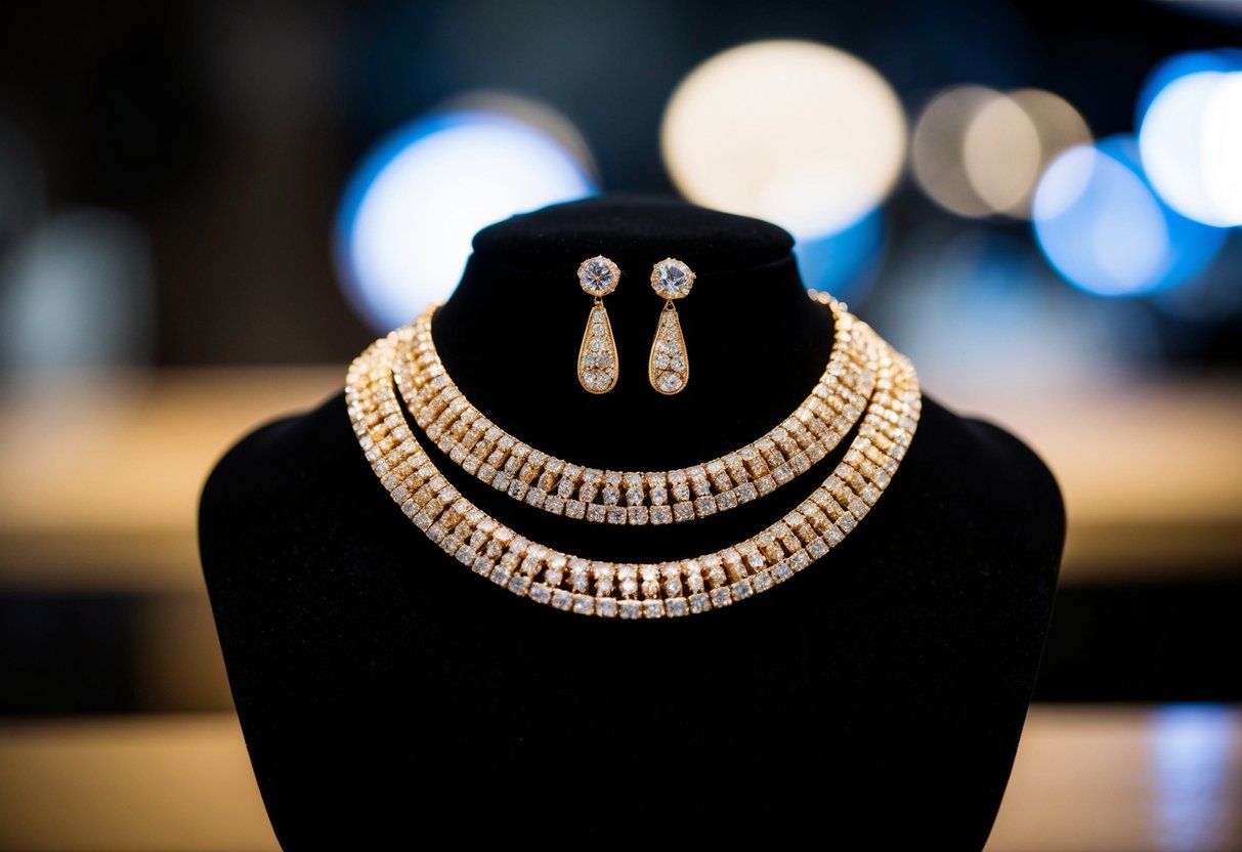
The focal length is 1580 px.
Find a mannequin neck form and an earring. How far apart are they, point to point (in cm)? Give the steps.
Mannequin neck form: at (555, 310), depth: about 44.3 cm
Earring: at (598, 328), depth: about 43.3 cm
Gap in the image plane: about 1.3 cm
Depth gap = 44.3 - 43.3 = 1.0 cm
Straight-line distance = sqrt(gap in the image plane^2 + depth gap^2) = sqrt(1.3^2 + 1.0^2) = 1.6 cm
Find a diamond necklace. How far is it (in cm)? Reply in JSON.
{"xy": [634, 578], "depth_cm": 43.0}
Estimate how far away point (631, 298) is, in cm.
43.9
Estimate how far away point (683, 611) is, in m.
0.427
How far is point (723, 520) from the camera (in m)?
0.443
